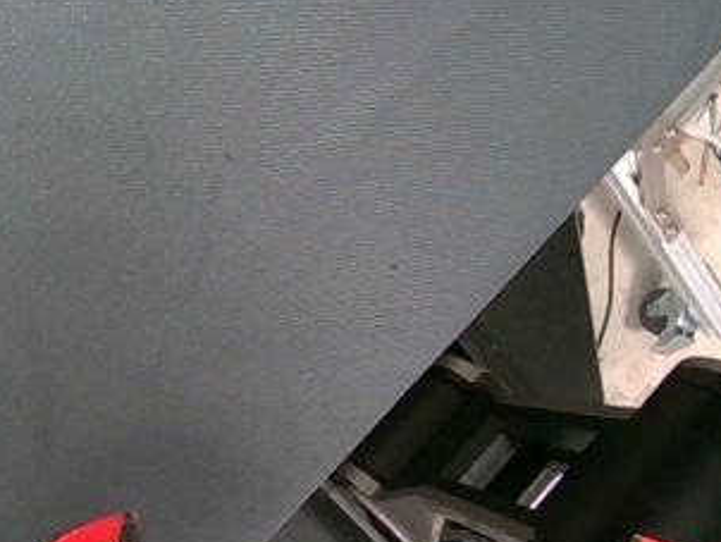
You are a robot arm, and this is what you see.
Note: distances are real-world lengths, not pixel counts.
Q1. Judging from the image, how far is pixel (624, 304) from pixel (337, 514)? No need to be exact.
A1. About 740 millimetres

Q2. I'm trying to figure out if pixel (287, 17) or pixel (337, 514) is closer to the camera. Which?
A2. Pixel (287, 17)

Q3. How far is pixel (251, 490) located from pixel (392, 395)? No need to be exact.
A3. About 46 millimetres

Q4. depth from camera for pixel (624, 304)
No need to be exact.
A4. About 1480 millimetres

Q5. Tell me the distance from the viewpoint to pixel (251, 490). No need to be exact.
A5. About 232 millimetres

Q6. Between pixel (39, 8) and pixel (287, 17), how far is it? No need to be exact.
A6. About 57 millimetres

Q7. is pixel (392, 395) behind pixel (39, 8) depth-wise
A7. Yes

